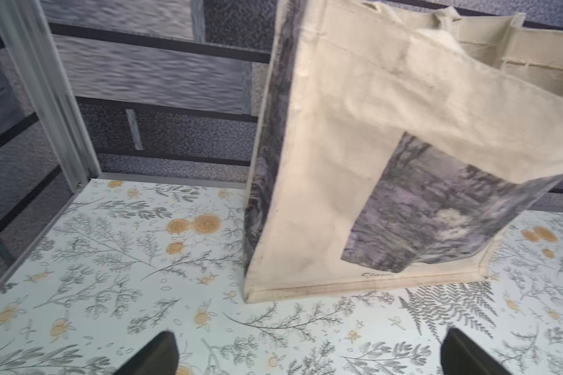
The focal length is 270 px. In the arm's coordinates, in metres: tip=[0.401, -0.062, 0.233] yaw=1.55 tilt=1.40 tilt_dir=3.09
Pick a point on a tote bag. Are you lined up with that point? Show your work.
Tote bag: at (395, 157)
Where the gripper would land if lowered straight down: below the image
Gap right in the image ≈ 0.068 m
Gap up in the image ≈ 0.129 m
Image right, in the arm's axes = (cos(yaw), sin(yaw)) = (cos(1.55), sin(1.55)) = (0.021, 1.000)
Image up, in the arm's axes = (-sin(yaw), cos(yaw)) = (-1.000, 0.021)
Move = gap right · image right + gap up · image up = 0.068 · (0.021, 1.000) + 0.129 · (-1.000, 0.021) = (-0.128, 0.071) m
Target = tip + move = (0.401, -0.062) + (-0.128, 0.071) = (0.273, 0.009) m
Distance to move = √((-0.128)² + 0.071²) = 0.146 m
Lined up (within 0.02 m)? 0.146 ≥ 0.02, so no
